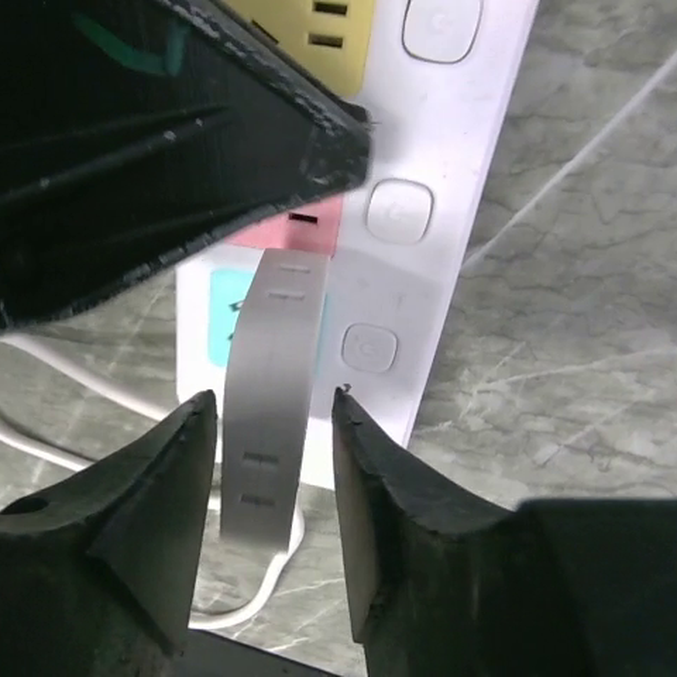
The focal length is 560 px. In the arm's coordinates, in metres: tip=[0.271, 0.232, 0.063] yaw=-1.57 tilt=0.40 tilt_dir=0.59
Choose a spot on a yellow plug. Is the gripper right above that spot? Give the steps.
Yellow plug: at (323, 34)
Spot straight below the gripper: (271, 404)
Gap right in the picture ≈ 0.008 m
Gap up in the picture ≈ 0.087 m
Picture right, in the arm's axes = (cos(yaw), sin(yaw)) = (cos(-1.57), sin(-1.57)) = (0.001, -1.000)
Picture up, in the arm's axes = (-sin(yaw), cos(yaw)) = (1.000, 0.001)
Move = gap right × picture right + gap up × picture up = 0.008 × (0.001, -1.000) + 0.087 × (1.000, 0.001) = (0.087, -0.008) m
Goal = tip + move = (0.271, 0.232) + (0.087, -0.008) = (0.358, 0.224) m
Distance to move = √(0.087² + (-0.008)²) = 0.087 m
Lined up (within 0.02 m)? 0.087 ≥ 0.02, so no
